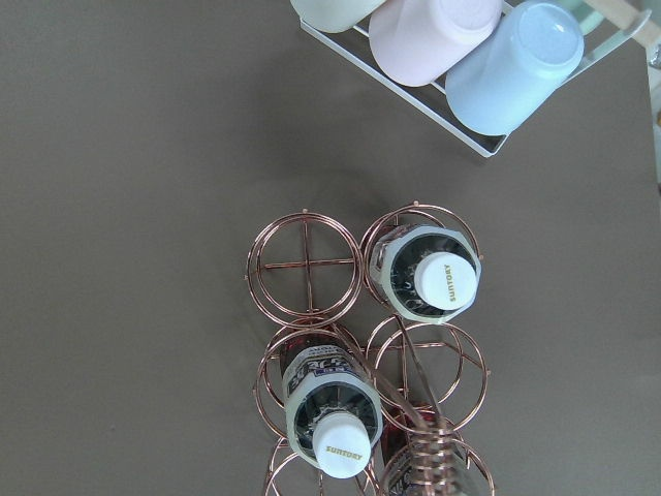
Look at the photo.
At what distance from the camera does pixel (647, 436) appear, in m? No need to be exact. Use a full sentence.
The depth of pixel (647, 436) is 0.49 m.

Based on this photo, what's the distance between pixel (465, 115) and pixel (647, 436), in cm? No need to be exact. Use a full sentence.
From pixel (465, 115) to pixel (647, 436) it is 39 cm.

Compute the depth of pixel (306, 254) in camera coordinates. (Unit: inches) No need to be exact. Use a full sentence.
The distance between the lens and pixel (306, 254) is 18 in.

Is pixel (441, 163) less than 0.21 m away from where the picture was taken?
No.

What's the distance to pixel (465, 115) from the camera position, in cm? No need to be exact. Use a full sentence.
Pixel (465, 115) sits 38 cm from the camera.

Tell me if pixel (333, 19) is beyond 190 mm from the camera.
Yes.

